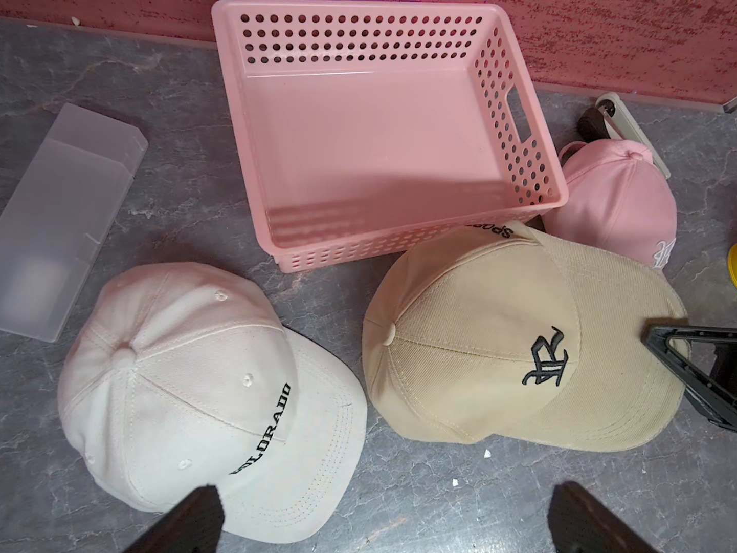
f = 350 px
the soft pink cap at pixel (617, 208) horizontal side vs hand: Right
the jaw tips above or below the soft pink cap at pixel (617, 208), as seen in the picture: Below
